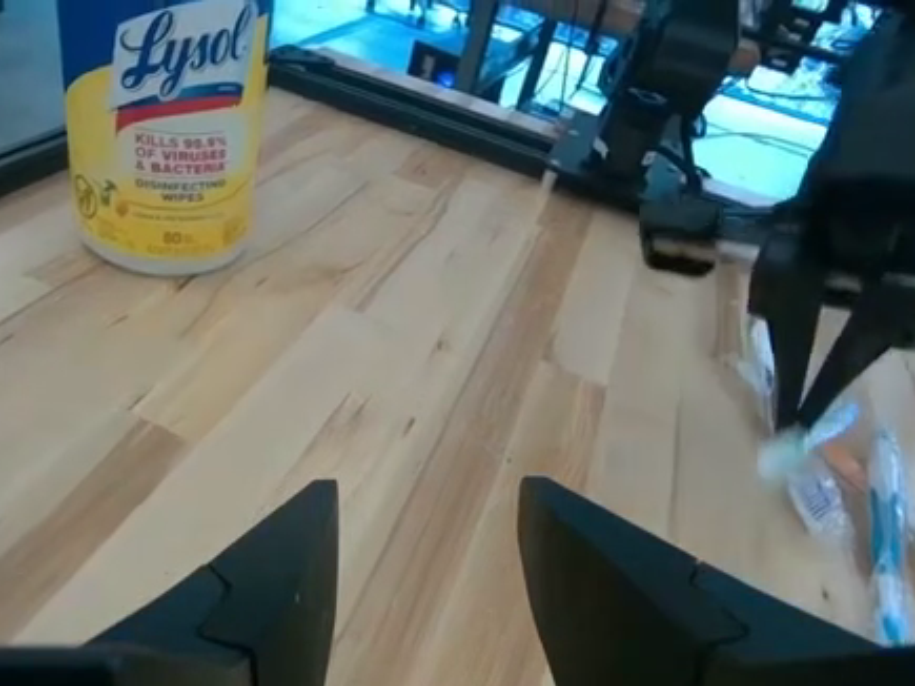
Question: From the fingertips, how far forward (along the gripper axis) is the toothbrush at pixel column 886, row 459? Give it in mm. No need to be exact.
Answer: ~278 mm

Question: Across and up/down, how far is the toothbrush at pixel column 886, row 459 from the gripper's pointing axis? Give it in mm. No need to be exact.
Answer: right 304 mm; down 129 mm

